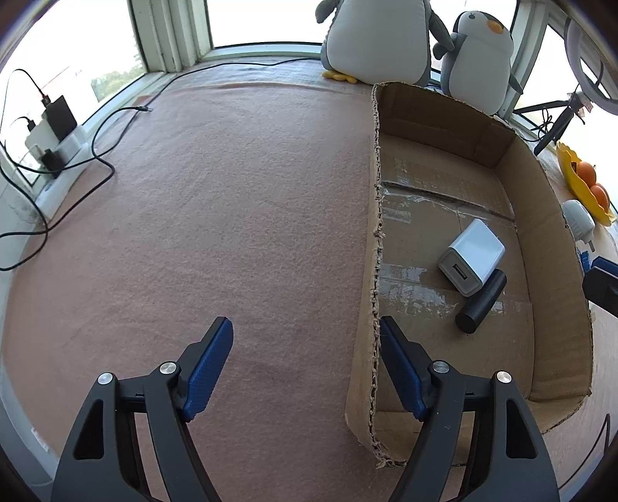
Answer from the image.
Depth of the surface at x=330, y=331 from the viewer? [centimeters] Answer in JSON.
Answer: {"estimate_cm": 12.8}
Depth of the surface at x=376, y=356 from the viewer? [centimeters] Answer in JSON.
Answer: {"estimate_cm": 6.5}
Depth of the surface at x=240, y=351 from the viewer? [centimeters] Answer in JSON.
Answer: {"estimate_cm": 12.2}
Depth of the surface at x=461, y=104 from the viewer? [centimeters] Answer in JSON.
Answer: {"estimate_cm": 15.4}
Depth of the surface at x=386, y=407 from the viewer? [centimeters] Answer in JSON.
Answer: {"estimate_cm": 10.4}
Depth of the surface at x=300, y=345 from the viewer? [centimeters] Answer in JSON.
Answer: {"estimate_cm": 12.4}
